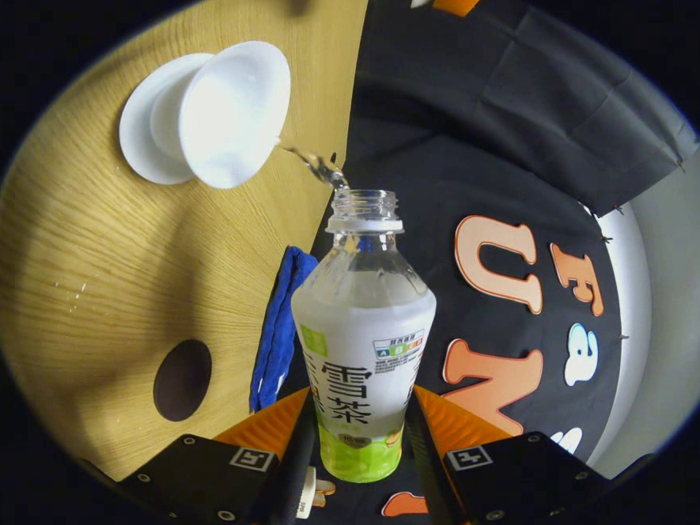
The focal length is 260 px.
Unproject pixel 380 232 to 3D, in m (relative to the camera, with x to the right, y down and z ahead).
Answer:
(0.011, -0.012, 0.088)

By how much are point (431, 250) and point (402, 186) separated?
24.1 cm

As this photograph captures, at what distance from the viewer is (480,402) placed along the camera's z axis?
44.5 cm

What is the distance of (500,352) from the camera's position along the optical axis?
1.659 feet

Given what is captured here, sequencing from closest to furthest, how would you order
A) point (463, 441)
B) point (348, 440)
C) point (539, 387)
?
point (463, 441), point (348, 440), point (539, 387)

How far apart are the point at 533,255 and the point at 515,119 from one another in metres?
0.55

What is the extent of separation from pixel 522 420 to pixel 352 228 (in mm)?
730

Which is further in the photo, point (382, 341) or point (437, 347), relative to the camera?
point (437, 347)

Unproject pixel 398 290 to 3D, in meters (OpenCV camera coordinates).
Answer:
(0.016, 0.011, 0.084)

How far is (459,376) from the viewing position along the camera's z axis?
1.570 feet

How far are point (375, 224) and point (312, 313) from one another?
0.134ft

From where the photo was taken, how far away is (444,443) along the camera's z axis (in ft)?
0.22

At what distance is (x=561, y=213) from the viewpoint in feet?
2.55

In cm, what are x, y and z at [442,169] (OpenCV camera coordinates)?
(30.6, -35.9, 76.0)

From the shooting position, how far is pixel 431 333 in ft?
1.74

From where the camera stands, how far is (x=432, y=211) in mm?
675

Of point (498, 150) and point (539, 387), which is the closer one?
point (539, 387)

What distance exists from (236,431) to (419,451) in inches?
3.04

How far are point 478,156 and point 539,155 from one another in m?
0.28

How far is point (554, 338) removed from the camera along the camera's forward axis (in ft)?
1.75

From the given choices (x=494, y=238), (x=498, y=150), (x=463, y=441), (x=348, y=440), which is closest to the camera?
(x=463, y=441)

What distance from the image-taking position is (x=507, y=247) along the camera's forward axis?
0.65 meters

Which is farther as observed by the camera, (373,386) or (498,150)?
(498,150)
